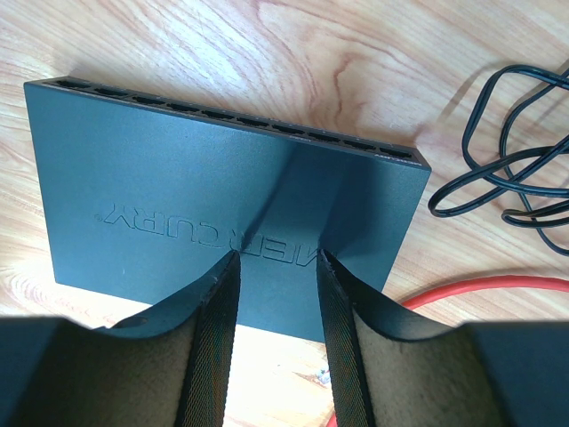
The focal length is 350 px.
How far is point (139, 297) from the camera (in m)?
0.171
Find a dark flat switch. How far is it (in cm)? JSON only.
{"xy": [178, 151], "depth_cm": 13.4}
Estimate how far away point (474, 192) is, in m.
0.153
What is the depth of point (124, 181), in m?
0.143
